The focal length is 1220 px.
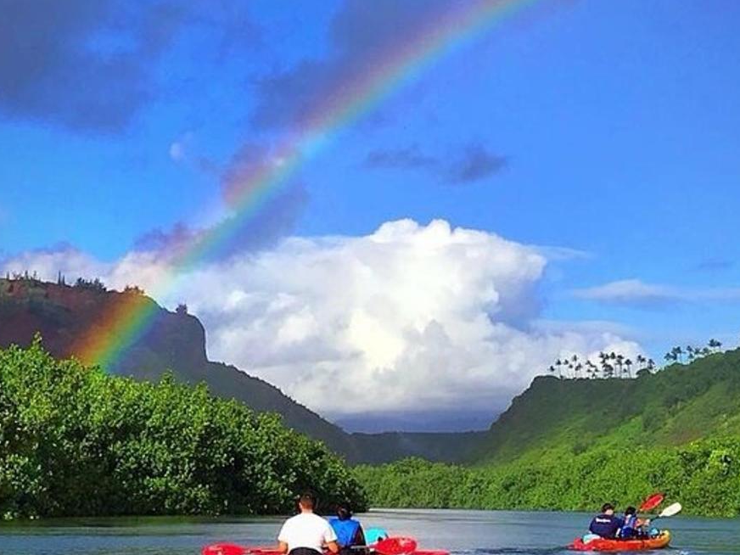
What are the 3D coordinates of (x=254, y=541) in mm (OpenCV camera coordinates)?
(-5287, 12081, 56214)

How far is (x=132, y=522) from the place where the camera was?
7987cm

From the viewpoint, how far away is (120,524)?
247ft

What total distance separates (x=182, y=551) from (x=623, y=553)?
54.4ft

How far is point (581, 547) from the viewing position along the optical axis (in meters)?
47.5

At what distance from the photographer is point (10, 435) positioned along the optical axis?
74.3 metres

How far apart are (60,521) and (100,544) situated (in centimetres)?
2704

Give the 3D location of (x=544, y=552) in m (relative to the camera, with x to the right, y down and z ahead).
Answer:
(7.22, 11.36, 50.58)

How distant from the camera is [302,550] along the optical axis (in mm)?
27921

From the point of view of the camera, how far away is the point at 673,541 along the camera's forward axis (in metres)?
61.1

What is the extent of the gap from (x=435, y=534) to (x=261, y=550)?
45.7 meters

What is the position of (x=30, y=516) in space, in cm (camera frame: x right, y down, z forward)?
(-2080, 1463, 7570)

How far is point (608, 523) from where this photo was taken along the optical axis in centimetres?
4692

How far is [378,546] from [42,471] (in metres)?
48.3

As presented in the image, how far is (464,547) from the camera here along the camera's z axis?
2200 inches

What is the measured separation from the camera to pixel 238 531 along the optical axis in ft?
228
